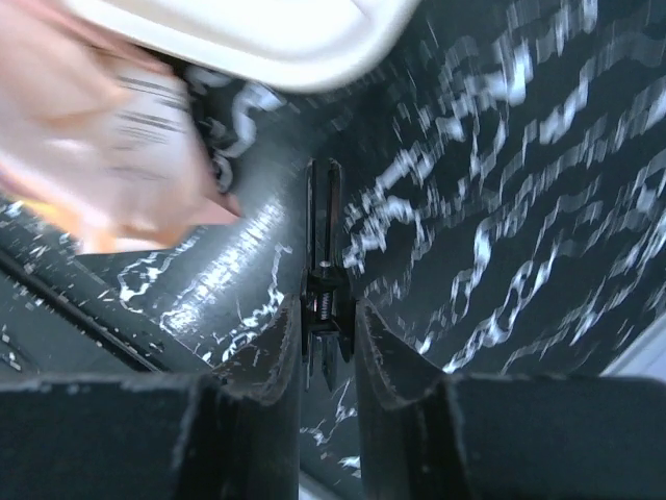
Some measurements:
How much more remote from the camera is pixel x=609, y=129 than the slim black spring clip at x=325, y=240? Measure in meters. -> around 0.176 m
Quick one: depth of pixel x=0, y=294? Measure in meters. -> around 0.325 m
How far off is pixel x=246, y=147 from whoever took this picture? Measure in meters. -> around 0.320 m
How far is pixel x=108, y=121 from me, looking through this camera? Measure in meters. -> around 0.217 m
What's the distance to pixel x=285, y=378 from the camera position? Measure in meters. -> around 0.078 m
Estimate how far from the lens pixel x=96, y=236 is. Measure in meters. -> around 0.212 m
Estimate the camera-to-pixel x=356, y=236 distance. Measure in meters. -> around 0.341 m
